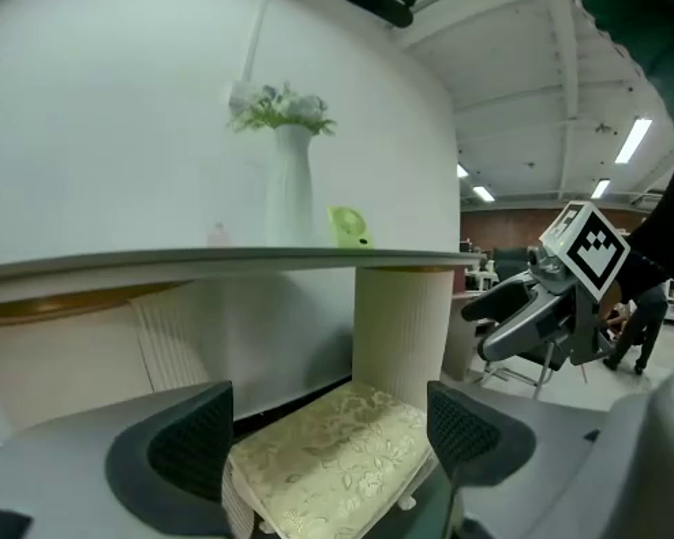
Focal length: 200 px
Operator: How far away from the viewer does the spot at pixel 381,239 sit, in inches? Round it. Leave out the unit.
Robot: 43
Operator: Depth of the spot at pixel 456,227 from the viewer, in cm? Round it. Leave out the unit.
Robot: 174
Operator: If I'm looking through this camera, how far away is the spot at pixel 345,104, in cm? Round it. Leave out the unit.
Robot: 87
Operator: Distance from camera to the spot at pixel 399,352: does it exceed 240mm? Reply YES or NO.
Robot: YES.
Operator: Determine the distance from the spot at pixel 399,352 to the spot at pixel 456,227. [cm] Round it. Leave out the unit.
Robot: 169
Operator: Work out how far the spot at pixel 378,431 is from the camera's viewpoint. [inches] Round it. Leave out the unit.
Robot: 12
